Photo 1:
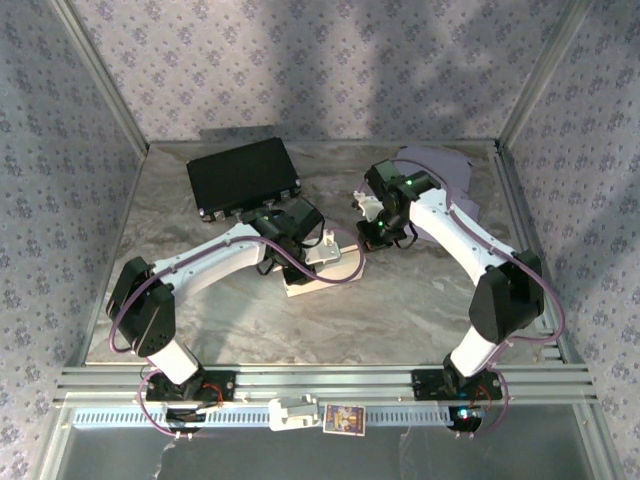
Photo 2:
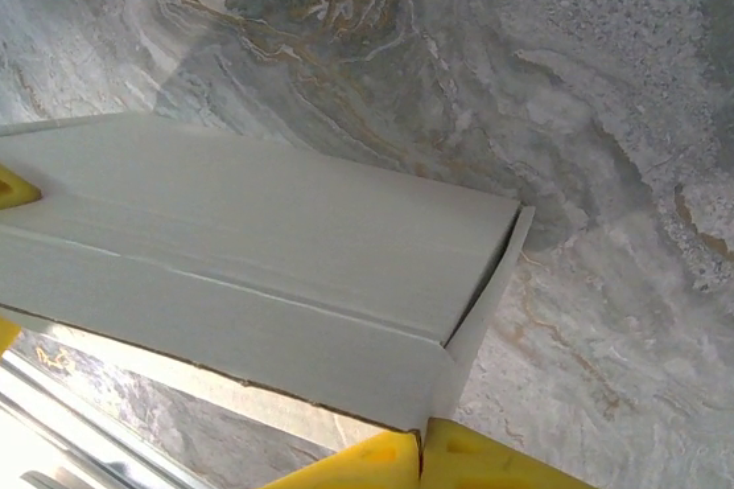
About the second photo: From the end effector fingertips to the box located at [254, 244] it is seven centimetres.
